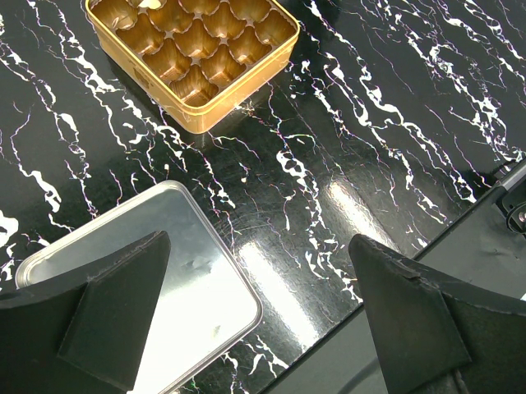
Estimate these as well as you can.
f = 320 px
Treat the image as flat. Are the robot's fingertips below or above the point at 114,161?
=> In the image, the robot's fingertips are below the point at 114,161.
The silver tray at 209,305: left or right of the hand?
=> Hmm, left.
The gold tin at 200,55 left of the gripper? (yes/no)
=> yes
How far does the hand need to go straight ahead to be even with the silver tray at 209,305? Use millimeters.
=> Estimated 51 millimeters.
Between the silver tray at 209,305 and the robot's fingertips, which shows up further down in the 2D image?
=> The silver tray at 209,305 is further down in the 2D image.
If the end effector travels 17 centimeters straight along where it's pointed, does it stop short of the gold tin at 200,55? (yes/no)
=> yes
